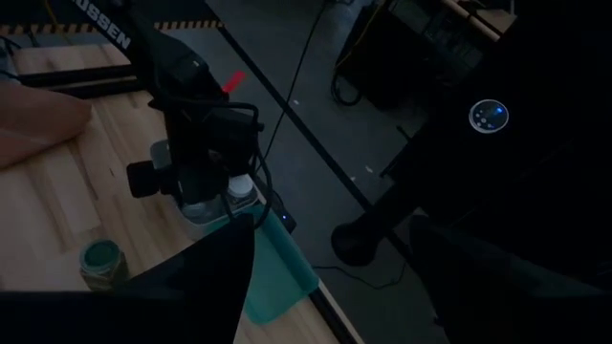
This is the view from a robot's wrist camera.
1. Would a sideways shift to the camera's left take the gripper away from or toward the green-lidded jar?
Toward.
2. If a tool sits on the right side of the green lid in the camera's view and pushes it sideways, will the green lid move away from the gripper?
Yes.
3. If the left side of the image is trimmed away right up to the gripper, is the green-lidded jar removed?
Yes.
